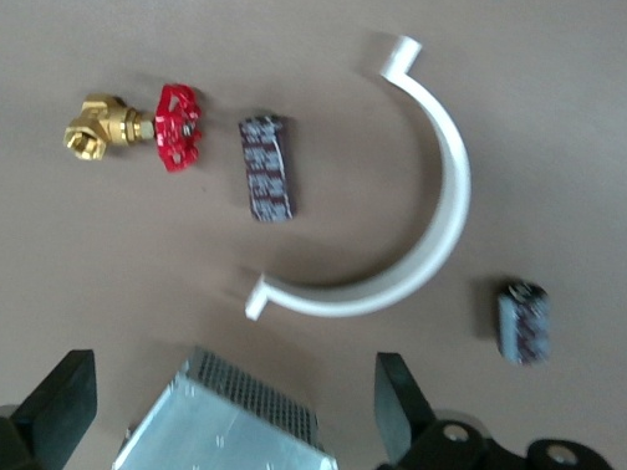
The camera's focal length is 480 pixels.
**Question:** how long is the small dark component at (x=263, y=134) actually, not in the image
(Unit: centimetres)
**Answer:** 6.4

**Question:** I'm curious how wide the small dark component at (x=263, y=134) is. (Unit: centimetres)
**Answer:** 2.4

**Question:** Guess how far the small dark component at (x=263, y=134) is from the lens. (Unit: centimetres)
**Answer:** 28.1

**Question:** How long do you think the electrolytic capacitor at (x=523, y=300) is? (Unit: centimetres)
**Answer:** 5.5

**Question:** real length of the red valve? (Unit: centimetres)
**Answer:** 4.8

